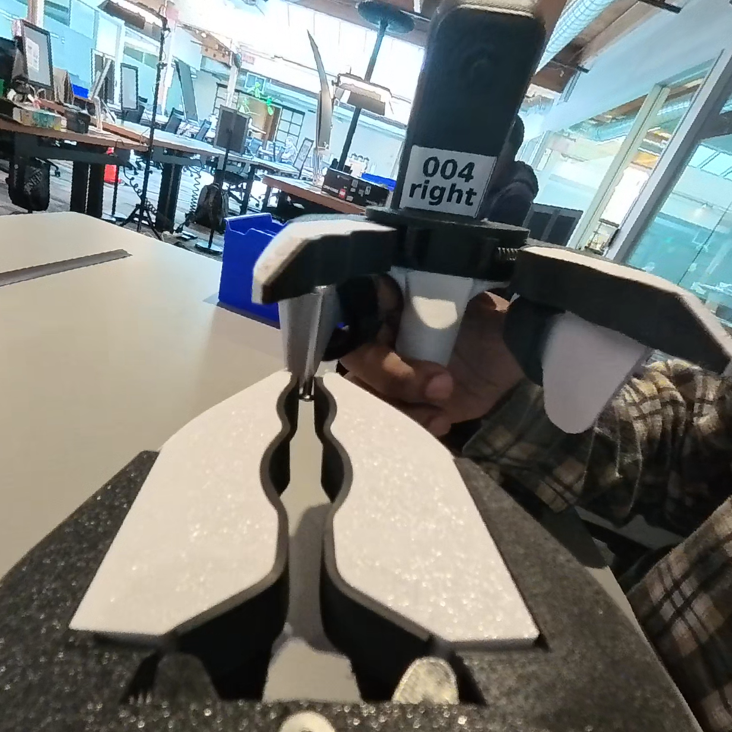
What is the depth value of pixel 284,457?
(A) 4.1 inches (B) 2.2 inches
A

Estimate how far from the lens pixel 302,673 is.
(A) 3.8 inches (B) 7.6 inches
B

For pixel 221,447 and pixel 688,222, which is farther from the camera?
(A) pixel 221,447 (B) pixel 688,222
B

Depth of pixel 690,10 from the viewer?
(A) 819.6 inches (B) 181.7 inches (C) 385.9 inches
B

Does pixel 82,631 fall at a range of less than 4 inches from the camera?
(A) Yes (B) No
A

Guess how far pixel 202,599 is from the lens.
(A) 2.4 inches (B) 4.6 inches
A

